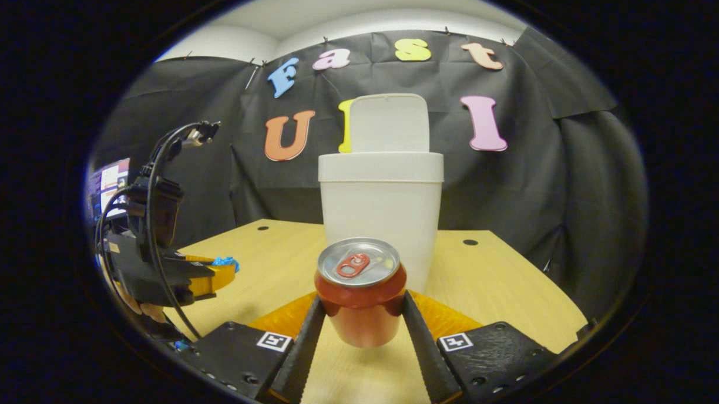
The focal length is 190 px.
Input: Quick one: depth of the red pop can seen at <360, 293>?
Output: 3.8 in
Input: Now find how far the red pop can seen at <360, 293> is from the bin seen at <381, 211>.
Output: 7.1 in
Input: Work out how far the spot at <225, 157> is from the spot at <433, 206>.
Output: 46.0 in
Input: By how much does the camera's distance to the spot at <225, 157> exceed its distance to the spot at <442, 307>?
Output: 31.4 in
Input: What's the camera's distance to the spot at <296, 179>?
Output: 34.6 in
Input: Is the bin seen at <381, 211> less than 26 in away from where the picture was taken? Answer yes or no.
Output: yes
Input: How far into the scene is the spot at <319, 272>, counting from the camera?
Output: 4.3 in
